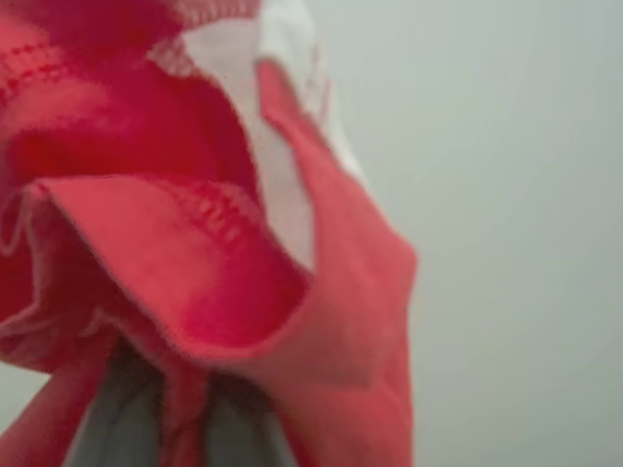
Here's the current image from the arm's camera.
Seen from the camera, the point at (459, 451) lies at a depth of 85.9 centimetres.
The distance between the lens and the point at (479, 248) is 80.2 centimetres.
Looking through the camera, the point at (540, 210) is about 84.0 centimetres away.
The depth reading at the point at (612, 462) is 103.6 centimetres.
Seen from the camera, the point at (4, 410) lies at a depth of 52.7 centimetres.
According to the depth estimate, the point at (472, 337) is 82.7 centimetres from the camera.
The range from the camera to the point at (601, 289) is 93.0 centimetres.
